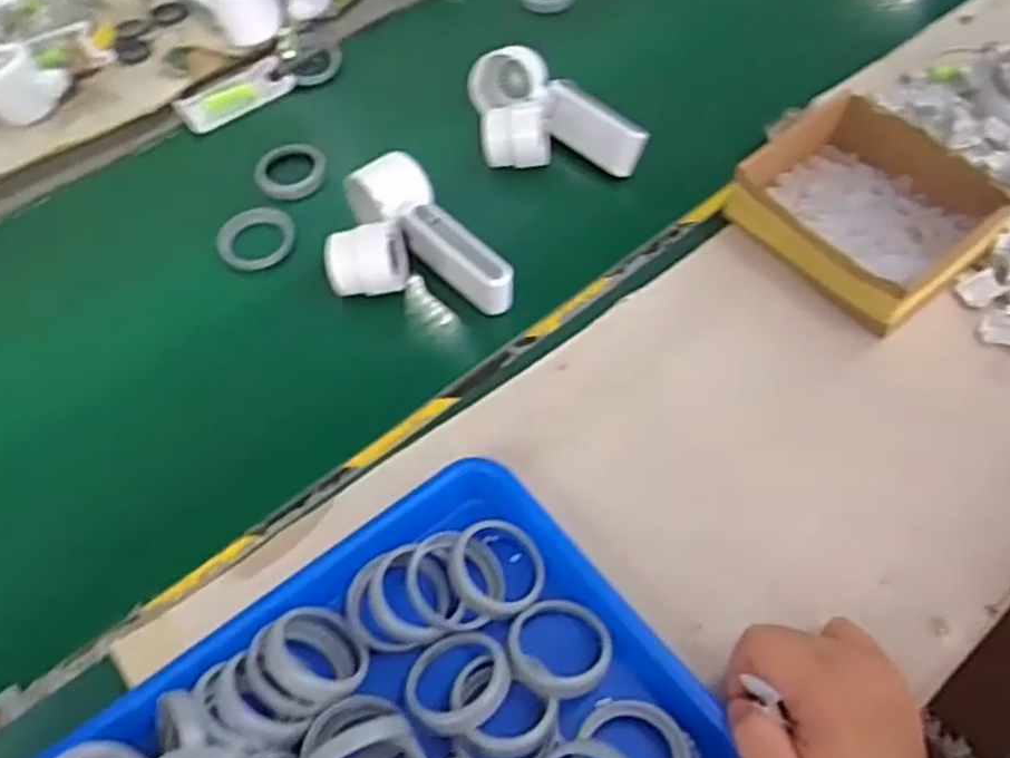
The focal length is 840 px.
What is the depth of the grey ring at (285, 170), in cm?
74.7
